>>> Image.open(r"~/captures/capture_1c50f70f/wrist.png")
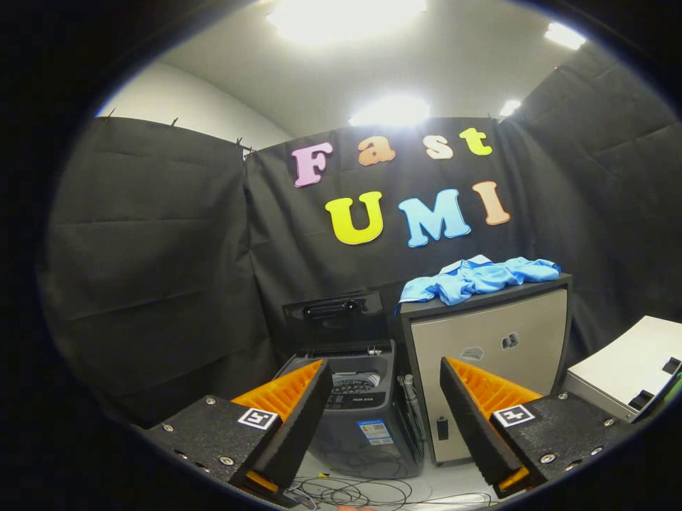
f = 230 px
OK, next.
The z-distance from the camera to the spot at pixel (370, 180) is 51.2 inches.
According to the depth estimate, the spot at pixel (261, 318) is 47.9 inches from the camera.
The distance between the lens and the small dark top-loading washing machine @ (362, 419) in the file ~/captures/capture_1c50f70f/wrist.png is 17.7 inches.
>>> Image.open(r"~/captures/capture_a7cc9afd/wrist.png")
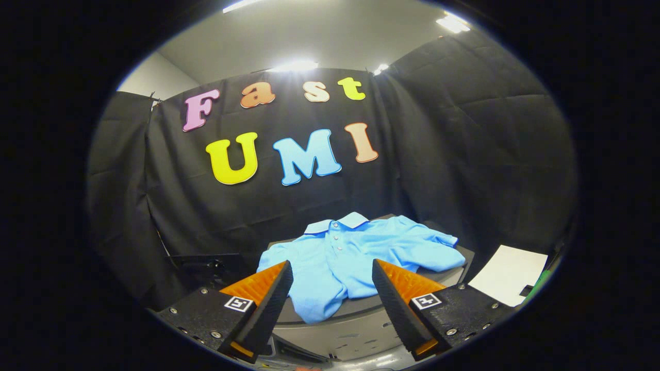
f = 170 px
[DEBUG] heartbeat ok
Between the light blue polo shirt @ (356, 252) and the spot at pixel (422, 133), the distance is 38.6 inches.
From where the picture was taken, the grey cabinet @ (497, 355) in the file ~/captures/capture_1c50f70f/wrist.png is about 14.5 inches away.
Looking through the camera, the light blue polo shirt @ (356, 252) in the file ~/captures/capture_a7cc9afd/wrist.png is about 10.7 inches away.
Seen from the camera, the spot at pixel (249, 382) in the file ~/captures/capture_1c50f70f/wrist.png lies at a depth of 37.2 inches.
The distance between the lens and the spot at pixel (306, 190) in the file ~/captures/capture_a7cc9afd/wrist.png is 37.3 inches.
